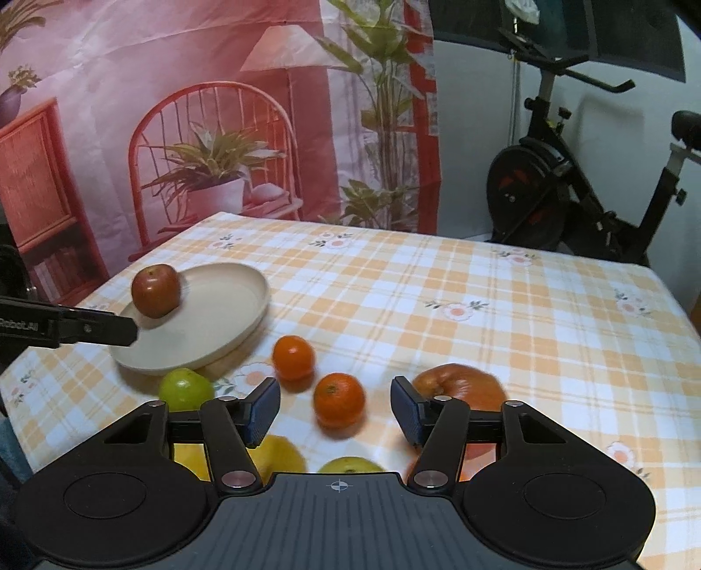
**distance from camera to the spot at pixel (528, 337)?**
28 cm

**the spot at pixel (574, 171) vs the spot at pixel (457, 122), which is further away**
the spot at pixel (457, 122)

**Depth reading at the spot at pixel (374, 207)?**
95 cm

**what depth is the spot at pixel (350, 262) at**
44 cm

